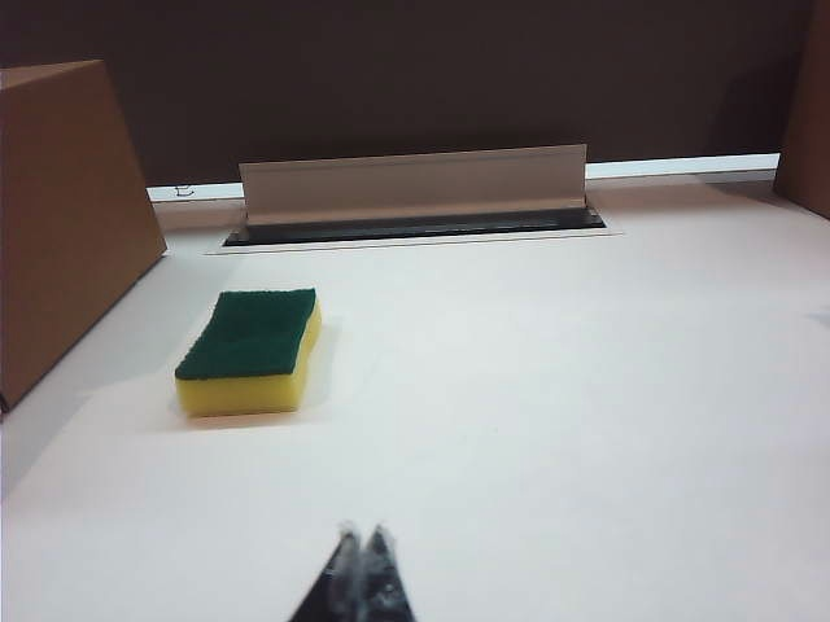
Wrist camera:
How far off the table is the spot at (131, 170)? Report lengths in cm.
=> 8.8
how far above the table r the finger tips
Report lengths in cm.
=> 14.6
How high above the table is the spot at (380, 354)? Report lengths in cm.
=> 0.0
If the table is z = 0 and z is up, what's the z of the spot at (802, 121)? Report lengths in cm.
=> 7.8
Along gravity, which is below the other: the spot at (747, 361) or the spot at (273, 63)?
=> spot at (747, 361)
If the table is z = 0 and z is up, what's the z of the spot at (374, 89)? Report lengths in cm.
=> 11.8
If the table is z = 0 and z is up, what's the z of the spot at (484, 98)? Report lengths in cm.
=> 10.2
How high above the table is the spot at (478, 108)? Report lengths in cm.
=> 9.2
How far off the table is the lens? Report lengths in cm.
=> 22.6
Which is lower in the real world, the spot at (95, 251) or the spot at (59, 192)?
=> spot at (95, 251)
